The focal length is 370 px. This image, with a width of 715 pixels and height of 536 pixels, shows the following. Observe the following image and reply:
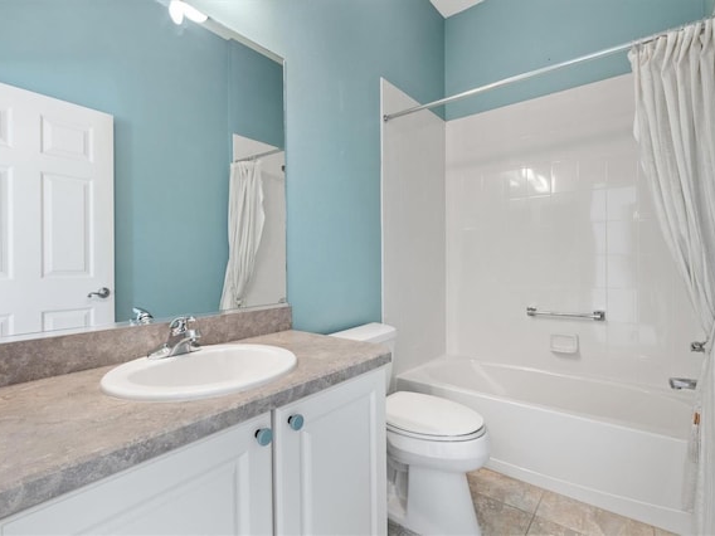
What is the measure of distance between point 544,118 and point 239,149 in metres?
1.92

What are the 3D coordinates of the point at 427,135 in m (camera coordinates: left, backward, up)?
(-0.48, -2.51, 0.90)

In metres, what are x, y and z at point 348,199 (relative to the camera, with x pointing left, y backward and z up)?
(0.05, -1.88, 0.35)

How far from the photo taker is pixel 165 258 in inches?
47.9

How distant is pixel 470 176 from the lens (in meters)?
2.61

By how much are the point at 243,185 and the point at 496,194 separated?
1.76 metres

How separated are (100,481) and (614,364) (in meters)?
2.43

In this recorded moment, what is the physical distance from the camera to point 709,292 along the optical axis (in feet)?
4.13

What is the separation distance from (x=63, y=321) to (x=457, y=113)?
8.40 ft

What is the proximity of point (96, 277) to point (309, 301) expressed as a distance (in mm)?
821

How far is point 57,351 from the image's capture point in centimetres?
97

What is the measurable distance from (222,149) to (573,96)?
2.07m

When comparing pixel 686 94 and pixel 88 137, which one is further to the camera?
pixel 686 94

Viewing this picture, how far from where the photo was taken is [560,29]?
7.36ft

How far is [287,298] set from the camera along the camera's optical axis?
5.21 ft

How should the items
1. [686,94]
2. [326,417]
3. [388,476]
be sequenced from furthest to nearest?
[388,476] → [686,94] → [326,417]

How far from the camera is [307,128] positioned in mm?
1663

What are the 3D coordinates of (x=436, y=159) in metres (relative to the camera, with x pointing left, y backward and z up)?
(-0.56, -2.61, 0.77)

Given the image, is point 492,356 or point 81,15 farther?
point 492,356

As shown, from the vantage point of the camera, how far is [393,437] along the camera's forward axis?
1.50 meters

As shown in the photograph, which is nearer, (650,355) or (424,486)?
(424,486)

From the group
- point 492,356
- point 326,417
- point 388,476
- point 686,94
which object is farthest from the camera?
point 492,356

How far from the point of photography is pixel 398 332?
2.24 metres
